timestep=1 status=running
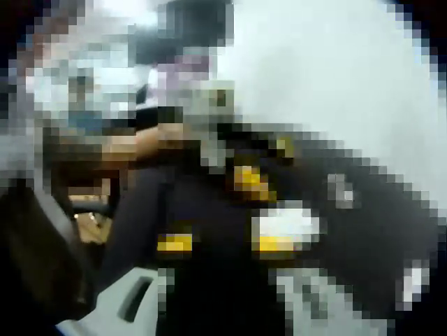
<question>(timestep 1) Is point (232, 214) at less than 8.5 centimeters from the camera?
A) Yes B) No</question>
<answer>B</answer>
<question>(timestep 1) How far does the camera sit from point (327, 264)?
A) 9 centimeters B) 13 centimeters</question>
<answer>A</answer>
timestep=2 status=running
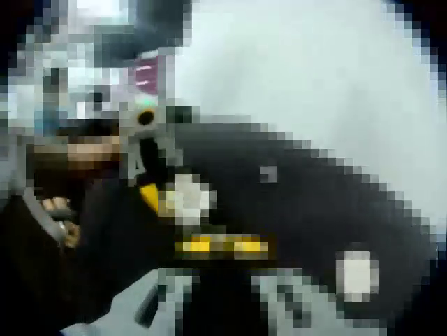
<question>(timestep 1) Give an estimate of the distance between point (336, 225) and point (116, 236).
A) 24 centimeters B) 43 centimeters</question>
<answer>A</answer>
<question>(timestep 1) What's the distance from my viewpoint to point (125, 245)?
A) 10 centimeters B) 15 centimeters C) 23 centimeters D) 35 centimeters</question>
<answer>A</answer>
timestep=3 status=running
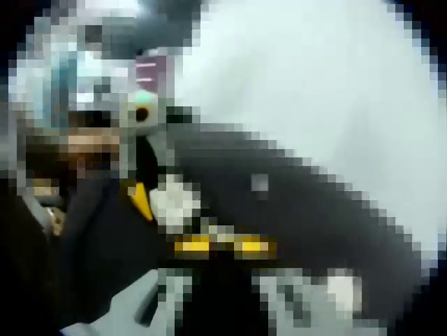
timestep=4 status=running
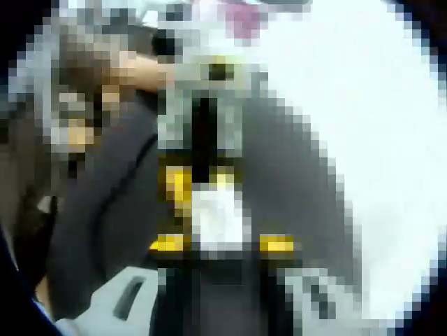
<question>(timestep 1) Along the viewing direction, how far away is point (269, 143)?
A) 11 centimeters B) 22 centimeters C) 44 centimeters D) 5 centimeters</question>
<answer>B</answer>
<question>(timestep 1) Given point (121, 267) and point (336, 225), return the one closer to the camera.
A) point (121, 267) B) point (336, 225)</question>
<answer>A</answer>
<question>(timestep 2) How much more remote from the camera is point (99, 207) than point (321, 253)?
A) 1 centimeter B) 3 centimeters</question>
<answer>B</answer>
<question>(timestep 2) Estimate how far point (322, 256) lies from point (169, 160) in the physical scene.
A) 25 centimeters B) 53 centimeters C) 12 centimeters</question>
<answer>A</answer>
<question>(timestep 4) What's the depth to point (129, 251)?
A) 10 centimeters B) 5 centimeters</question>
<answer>A</answer>
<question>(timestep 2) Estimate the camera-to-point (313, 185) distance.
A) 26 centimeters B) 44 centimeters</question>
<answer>A</answer>
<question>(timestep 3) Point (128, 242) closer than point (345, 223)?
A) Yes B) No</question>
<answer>A</answer>
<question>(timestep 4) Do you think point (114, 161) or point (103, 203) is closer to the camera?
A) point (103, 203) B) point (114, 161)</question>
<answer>A</answer>
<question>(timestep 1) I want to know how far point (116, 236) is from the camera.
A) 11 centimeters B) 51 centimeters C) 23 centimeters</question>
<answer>A</answer>
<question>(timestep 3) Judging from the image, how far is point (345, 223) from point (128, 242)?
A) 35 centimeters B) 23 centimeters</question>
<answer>A</answer>
